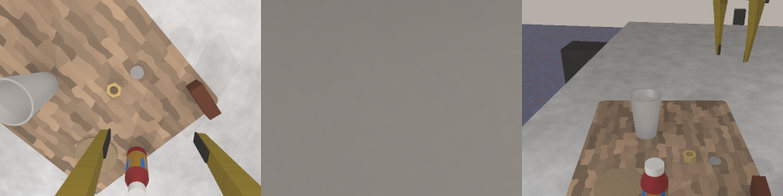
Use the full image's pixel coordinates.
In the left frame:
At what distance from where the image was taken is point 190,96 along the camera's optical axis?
0.330 metres

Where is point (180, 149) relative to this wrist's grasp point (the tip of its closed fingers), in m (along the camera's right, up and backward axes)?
(0.096, -0.091, -0.268)

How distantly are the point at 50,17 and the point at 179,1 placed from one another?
221 millimetres

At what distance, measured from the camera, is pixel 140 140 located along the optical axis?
14.38 inches

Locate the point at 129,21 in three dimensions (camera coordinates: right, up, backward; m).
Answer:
(-0.001, 0.131, -0.290)

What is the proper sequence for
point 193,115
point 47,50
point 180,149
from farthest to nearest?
point 180,149 > point 193,115 > point 47,50

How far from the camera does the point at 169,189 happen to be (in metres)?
0.407

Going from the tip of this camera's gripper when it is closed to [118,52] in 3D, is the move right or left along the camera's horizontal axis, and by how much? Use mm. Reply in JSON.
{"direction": "left", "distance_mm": 34}

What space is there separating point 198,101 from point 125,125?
0.151m

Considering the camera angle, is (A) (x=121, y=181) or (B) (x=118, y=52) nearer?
(B) (x=118, y=52)

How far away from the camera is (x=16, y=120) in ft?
0.825

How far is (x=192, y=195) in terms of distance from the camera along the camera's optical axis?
16.14 inches

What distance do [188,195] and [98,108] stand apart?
30.5 cm

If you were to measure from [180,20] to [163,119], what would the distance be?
186 millimetres

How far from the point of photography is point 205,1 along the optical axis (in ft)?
0.909

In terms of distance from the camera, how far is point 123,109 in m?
0.343

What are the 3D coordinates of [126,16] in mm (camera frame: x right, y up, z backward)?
(-7, 138, -288)

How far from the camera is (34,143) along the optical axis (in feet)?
1.234

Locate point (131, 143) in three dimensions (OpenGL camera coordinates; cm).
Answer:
(0.3, -9.9, -36.8)

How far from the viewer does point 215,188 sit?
1.316 ft

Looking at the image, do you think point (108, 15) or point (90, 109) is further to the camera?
point (90, 109)

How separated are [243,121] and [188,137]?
112mm

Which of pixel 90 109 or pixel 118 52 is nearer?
pixel 118 52

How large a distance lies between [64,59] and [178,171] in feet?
1.121

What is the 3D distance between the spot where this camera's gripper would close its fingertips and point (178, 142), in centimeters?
28.7

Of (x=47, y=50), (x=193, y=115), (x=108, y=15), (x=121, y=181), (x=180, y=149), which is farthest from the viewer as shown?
(x=121, y=181)

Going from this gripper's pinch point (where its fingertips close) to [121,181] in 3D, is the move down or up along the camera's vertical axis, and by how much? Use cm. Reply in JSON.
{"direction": "down", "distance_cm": 17.5}
